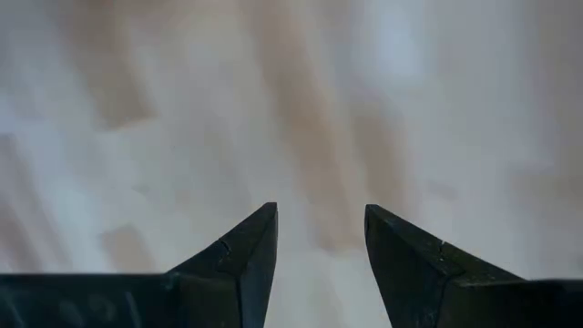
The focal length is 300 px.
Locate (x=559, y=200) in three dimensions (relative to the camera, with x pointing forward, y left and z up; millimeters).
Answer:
(231, -209, -28)

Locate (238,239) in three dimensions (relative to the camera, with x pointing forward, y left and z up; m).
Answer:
(0.076, 0.015, -0.019)

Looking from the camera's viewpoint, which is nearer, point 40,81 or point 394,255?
point 394,255

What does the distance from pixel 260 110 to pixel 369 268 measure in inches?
6.19

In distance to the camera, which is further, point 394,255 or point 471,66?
point 471,66

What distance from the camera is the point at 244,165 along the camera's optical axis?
232 mm

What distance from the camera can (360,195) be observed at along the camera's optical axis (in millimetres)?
234

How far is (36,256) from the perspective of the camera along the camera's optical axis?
9.96 inches

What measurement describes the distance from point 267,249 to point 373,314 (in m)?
0.216

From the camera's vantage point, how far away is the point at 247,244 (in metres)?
0.073

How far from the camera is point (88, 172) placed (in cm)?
23.6

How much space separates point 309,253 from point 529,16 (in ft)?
0.776

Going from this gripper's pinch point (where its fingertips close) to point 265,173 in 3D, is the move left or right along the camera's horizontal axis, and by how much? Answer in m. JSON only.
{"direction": "left", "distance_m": 0.034}

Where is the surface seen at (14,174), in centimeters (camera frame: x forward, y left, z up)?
(23.9, 23.0, -0.7)

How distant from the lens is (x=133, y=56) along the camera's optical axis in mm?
216

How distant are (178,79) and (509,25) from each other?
0.240 meters

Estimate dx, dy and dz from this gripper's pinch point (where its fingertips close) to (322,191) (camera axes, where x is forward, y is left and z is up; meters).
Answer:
(0.125, -0.011, -0.002)

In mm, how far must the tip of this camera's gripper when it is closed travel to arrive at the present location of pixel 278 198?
130

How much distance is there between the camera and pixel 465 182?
23.0cm

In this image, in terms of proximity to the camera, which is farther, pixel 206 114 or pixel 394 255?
pixel 206 114

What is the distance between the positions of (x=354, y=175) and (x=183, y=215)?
0.143 m

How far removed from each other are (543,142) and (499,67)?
0.222 ft

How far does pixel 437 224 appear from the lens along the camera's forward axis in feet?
0.781

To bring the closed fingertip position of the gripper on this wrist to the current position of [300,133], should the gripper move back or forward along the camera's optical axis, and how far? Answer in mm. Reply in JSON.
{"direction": "forward", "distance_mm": 116}

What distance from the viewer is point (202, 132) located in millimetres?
227
